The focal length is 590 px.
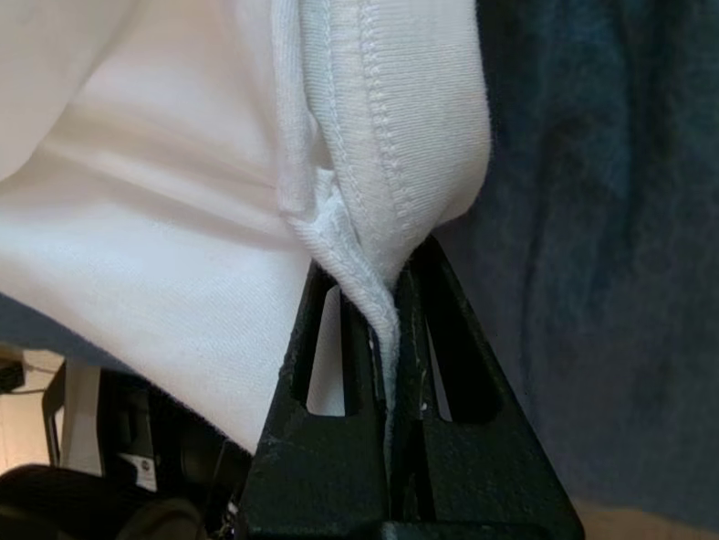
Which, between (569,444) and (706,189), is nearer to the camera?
(706,189)

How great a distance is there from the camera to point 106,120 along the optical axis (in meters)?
0.163

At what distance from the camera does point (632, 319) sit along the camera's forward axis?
0.158m

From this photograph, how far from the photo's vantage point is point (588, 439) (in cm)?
18.5

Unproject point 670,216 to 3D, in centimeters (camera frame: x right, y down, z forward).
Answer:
(7.4, -1.3, 14.5)

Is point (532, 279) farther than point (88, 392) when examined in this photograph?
No

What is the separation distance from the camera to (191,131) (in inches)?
5.91

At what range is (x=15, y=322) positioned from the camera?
0.927ft

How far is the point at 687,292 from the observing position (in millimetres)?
149

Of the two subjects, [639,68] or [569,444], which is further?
[569,444]

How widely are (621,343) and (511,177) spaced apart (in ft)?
0.174

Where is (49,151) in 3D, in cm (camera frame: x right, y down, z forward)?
(-9.7, -3.7, 17.7)

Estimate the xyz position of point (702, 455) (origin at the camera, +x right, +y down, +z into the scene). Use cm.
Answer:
(9.6, 5.2, 17.1)

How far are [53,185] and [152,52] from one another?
0.058m

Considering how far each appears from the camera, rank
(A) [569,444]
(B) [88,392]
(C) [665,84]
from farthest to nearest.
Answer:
(B) [88,392] → (A) [569,444] → (C) [665,84]

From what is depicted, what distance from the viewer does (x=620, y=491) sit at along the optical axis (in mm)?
195

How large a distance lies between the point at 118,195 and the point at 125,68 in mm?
36

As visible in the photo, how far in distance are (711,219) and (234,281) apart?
0.384 feet

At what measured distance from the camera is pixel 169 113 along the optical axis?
0.152 m

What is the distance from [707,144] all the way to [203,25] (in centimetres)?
12.3

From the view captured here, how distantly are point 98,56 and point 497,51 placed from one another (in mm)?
109

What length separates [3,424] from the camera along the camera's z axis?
4.008 feet

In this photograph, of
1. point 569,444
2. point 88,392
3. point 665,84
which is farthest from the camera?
point 88,392
